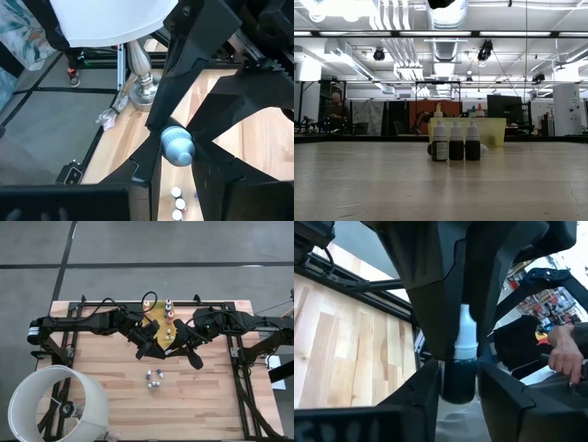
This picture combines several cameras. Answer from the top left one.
- pixel column 192, row 191 to the pale-capped bottle located at column 177, row 146 depth separation: 0.328m
- sensor-to-pixel column 270, row 159 distance: 0.416m
- pixel column 175, row 85 distance to camera: 0.104m
